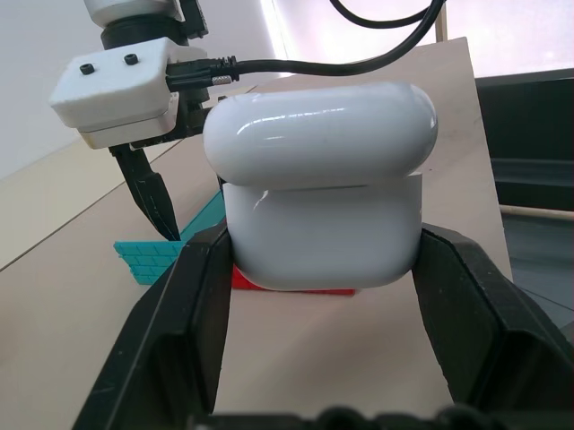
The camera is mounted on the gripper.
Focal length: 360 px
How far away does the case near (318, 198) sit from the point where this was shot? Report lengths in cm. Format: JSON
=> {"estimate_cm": 8.2}
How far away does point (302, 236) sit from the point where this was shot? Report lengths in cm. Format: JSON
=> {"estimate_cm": 8.4}
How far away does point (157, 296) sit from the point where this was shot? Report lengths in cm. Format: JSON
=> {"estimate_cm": 6.6}
